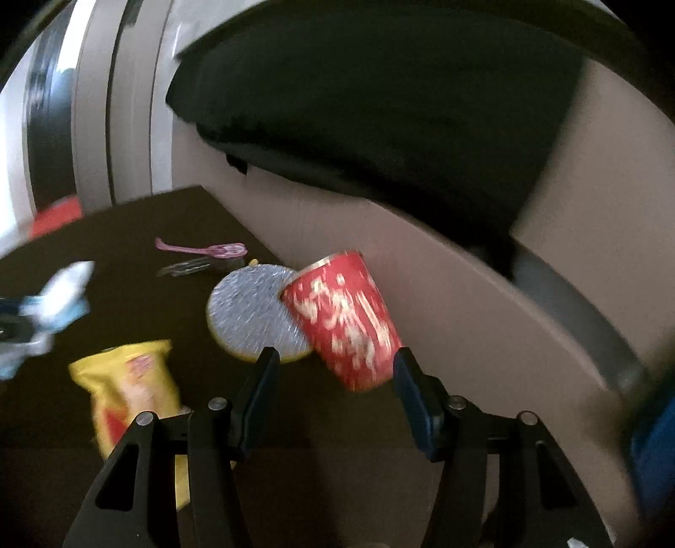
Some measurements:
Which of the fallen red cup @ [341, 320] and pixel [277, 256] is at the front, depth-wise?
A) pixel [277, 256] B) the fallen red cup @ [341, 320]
B)
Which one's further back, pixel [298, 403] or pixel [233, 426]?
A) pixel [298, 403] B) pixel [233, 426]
A)
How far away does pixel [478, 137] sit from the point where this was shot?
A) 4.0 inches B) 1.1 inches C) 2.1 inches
A)
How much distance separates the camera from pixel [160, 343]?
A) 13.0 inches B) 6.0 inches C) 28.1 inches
B)
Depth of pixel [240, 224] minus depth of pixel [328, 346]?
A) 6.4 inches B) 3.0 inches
A)
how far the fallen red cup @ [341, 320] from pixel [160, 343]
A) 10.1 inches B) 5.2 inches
B)
